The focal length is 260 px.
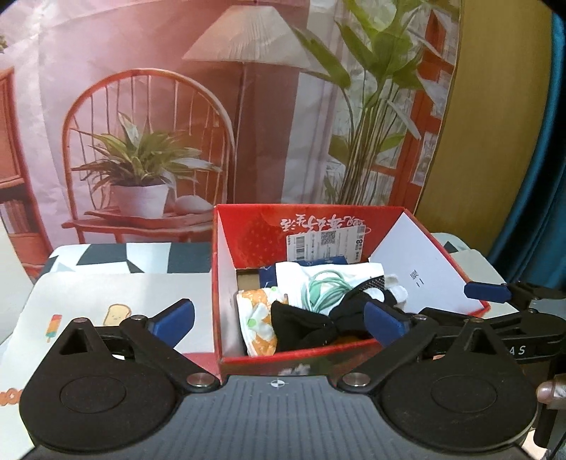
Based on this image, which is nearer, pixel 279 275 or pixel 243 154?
pixel 279 275

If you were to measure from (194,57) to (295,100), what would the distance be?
0.696 feet

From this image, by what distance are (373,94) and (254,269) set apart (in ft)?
1.397

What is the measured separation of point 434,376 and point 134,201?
1.992ft

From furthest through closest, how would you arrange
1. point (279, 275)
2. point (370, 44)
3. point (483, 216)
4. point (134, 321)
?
point (483, 216) → point (370, 44) → point (279, 275) → point (134, 321)

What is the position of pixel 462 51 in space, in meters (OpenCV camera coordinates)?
(0.438, -0.447, 0.396)

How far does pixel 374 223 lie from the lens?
0.397 meters

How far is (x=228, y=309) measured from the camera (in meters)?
0.249

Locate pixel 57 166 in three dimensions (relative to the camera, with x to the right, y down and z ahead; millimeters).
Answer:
(-501, -161, 424)

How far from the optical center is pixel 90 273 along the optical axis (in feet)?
1.206

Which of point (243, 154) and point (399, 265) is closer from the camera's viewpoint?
point (399, 265)

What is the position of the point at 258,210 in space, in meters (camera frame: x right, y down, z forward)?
(-0.028, -0.036, 0.349)

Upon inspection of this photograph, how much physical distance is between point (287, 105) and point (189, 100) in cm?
18.9

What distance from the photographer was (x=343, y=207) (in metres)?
0.372

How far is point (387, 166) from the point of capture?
22.79 inches

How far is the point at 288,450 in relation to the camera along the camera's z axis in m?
0.038

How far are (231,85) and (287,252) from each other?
1.052 feet

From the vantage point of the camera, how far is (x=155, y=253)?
439 millimetres

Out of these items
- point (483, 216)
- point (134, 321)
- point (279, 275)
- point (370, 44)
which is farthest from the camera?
point (483, 216)

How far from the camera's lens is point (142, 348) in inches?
2.78

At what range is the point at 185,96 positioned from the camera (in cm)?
42.0

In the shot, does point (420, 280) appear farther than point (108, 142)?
No

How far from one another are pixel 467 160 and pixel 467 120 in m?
0.104
